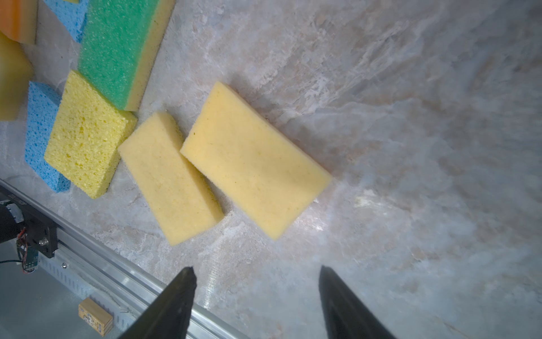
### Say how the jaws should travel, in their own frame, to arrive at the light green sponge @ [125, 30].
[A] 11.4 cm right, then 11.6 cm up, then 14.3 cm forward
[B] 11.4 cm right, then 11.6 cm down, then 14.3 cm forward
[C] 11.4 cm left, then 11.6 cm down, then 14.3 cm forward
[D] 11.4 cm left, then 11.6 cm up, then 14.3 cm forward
[D]

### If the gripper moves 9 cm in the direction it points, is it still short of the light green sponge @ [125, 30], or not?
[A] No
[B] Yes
[B]

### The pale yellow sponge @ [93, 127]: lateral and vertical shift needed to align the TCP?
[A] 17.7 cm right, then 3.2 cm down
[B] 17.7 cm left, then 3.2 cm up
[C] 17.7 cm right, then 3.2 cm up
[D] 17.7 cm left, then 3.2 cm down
[B]

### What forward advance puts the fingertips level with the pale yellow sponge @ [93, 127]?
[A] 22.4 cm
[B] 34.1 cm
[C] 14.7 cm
[C]

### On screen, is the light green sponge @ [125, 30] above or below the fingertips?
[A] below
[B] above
[B]

